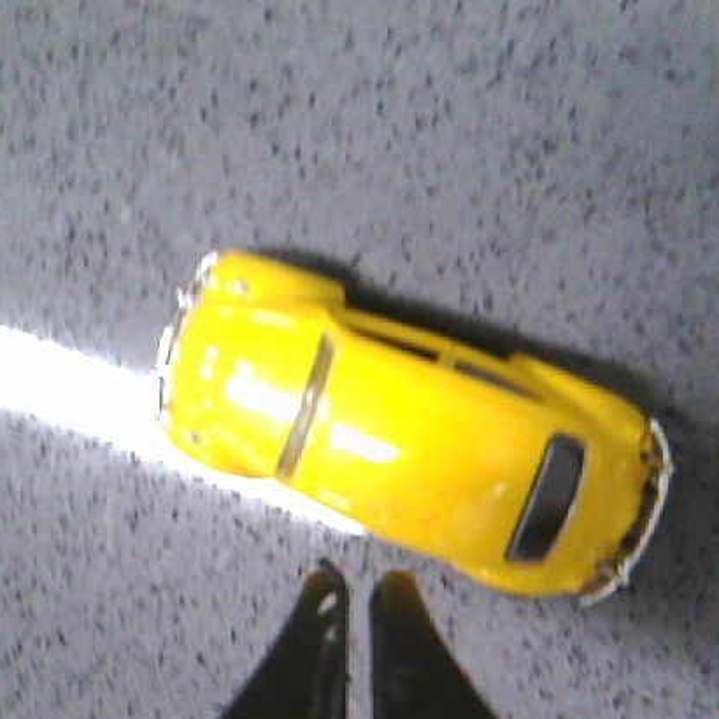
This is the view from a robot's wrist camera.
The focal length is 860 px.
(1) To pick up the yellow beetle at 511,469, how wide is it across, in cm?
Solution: 4.0cm.
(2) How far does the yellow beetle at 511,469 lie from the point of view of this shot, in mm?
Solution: 159mm.
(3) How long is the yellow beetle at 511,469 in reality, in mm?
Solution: 107mm.
